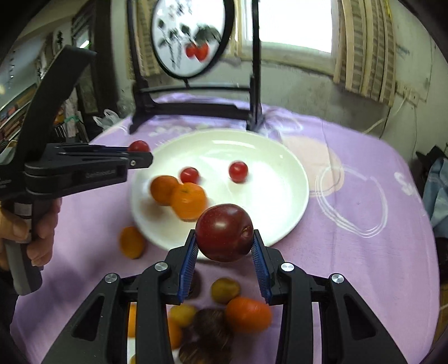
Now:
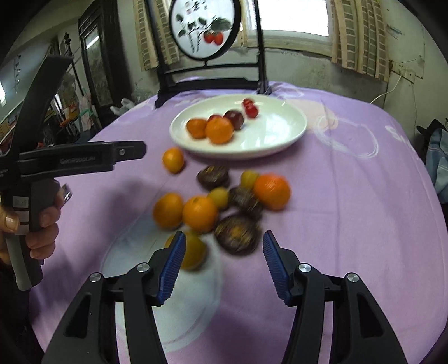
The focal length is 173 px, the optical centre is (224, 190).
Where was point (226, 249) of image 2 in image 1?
out of view
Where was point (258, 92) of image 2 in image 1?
[248, 128]
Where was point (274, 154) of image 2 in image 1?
hidden
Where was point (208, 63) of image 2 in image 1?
[190, 83]
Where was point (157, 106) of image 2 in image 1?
[131, 132]
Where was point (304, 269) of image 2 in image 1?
on the gripper
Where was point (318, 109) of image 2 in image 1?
[322, 154]
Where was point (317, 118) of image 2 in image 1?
[320, 171]
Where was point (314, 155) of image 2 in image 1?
[312, 239]
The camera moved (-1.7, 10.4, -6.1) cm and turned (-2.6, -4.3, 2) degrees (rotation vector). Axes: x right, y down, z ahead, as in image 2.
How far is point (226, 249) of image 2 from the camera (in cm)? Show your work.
In image 1: out of view, so can't triangulate
Estimated depth ~ 15.7 cm
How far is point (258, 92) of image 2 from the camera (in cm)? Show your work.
In image 1: (248, 128)
Lens distortion: too large to triangulate
Estimated depth ~ 38.0 cm
